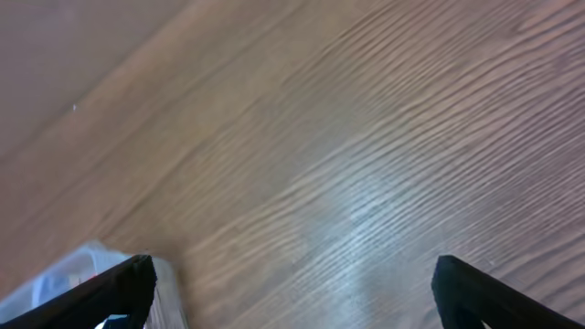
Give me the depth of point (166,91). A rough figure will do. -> 45 cm
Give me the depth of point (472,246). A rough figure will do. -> 24 cm
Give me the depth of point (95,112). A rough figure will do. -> 50 cm
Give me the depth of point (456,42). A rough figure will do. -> 30 cm
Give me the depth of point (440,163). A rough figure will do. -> 27 cm
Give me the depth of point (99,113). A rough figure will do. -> 50 cm
